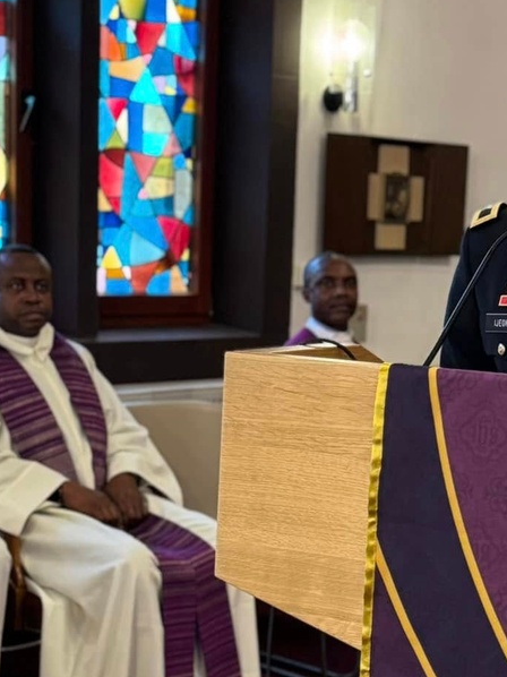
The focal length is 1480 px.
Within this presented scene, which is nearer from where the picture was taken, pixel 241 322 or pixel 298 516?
pixel 298 516

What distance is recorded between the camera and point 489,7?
6.49 m

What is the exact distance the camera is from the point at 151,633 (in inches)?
150

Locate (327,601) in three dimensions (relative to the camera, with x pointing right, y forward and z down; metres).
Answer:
(0.08, 1.49, 0.27)

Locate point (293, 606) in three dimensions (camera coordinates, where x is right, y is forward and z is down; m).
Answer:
(0.04, 1.51, 0.27)

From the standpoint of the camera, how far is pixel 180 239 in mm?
5939

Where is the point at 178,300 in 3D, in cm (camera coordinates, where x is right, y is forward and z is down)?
(-29, 588, -15)

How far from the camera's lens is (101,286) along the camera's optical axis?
5633mm

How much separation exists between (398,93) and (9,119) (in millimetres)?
1720

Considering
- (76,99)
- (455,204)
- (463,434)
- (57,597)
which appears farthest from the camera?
(455,204)

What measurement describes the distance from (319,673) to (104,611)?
1207mm

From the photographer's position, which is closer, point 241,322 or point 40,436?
point 40,436

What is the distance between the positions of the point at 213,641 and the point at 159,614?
0.19 metres

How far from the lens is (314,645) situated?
5.16m

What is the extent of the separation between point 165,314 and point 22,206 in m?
0.79

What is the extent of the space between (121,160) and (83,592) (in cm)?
230

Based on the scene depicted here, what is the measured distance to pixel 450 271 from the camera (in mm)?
6470

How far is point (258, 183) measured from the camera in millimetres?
5793

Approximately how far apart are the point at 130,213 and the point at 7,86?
72 cm

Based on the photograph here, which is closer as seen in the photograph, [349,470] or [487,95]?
[349,470]

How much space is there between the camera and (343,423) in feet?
4.88

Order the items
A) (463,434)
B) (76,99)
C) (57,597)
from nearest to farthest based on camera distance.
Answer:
1. (463,434)
2. (57,597)
3. (76,99)

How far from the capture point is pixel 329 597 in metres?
1.49
